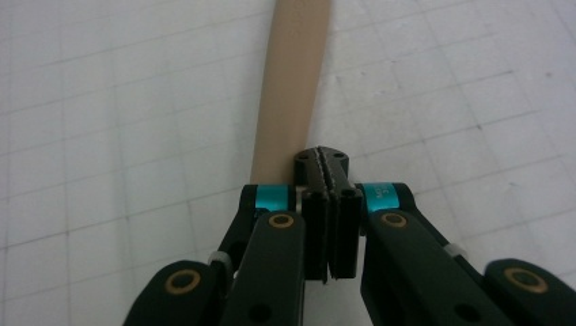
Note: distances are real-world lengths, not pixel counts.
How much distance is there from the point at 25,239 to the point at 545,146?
0.659 ft

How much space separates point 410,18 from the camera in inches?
5.13

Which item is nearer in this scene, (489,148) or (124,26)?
(489,148)

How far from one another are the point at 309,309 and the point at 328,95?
8.1cm

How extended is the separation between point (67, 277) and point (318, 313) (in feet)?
0.301

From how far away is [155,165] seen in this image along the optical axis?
117mm

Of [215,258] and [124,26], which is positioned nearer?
[215,258]

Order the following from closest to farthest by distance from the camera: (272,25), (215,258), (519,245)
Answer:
(215,258) < (519,245) < (272,25)

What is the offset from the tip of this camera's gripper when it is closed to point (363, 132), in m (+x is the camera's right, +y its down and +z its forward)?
(0.021, -0.020, 0.004)

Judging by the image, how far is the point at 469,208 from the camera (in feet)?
0.347

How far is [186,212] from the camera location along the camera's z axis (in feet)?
0.364

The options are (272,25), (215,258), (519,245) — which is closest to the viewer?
(215,258)

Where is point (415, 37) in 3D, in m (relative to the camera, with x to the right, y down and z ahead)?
(0.055, -0.055, 0.127)

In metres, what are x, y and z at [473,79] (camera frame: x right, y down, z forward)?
(0.076, -0.035, 0.120)

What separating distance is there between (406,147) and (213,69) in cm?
8.6

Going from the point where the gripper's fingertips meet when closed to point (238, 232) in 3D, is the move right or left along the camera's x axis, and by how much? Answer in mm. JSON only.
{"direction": "left", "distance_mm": 21}

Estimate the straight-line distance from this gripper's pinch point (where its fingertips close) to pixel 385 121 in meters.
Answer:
0.039

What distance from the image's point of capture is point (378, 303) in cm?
6.7

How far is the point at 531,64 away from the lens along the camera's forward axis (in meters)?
0.121

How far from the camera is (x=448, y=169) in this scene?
11.0 cm

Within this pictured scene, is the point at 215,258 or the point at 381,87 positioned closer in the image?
the point at 215,258

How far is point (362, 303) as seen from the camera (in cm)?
9.8

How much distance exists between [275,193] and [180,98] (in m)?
0.071

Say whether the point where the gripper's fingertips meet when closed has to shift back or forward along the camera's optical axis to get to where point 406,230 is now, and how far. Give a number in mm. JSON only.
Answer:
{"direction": "back", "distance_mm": 48}

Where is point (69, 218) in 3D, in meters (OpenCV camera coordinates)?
(-0.084, 0.021, 0.113)

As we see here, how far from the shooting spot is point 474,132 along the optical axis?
0.114 meters

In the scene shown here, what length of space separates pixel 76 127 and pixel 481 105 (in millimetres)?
167
